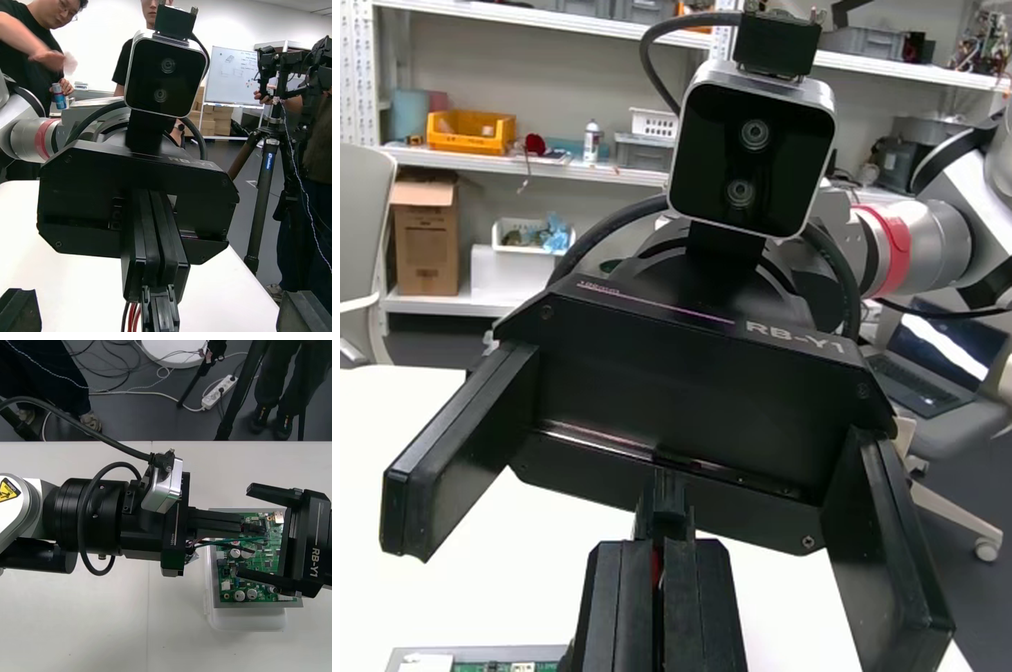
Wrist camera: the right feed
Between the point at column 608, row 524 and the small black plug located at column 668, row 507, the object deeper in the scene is the point at column 608, row 524.
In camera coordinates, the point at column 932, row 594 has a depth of 114 millimetres.
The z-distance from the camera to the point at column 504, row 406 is 145 millimetres.
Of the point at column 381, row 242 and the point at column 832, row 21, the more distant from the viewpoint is the point at column 832, row 21.
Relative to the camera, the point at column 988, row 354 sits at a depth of 1548 millimetres.
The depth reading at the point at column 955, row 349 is 1628 millimetres.
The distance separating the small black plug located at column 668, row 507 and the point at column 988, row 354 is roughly 1663 millimetres.
